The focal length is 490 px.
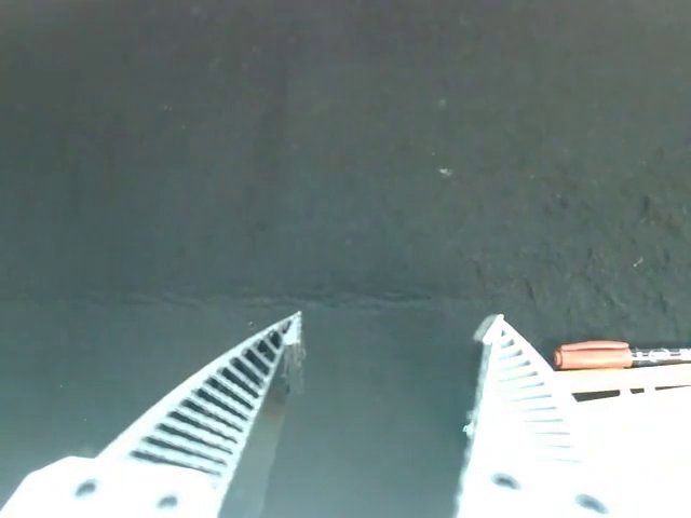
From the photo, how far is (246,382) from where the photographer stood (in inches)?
4.25

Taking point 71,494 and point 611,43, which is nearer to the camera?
point 71,494

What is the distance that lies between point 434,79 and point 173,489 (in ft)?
1.141

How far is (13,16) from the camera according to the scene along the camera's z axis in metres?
0.468

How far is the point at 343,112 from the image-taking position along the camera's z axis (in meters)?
0.370

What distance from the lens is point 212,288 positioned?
34.5cm

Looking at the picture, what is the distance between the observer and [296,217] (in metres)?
0.351

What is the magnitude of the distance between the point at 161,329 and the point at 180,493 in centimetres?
28.8

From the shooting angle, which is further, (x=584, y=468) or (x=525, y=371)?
(x=525, y=371)

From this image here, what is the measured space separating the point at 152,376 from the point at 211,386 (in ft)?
0.842

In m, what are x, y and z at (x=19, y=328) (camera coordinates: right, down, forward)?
(-0.240, 0.054, 0.361)

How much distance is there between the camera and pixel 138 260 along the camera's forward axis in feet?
1.185

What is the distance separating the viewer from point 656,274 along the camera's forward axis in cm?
29.9

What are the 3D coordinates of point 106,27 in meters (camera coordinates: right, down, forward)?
(-0.216, -0.206, 0.441)

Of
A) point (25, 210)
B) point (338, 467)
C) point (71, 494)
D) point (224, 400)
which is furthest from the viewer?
point (25, 210)

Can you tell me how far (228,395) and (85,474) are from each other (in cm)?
3.2

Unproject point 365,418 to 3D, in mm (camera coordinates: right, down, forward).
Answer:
(12, 100, 302)

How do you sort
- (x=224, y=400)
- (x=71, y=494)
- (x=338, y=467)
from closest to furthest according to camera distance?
1. (x=71, y=494)
2. (x=224, y=400)
3. (x=338, y=467)

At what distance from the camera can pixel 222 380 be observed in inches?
4.15

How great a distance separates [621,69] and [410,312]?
0.227m

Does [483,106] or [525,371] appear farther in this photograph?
[483,106]

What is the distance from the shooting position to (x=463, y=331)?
30.8cm

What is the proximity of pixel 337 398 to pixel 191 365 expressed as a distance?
10.3 cm
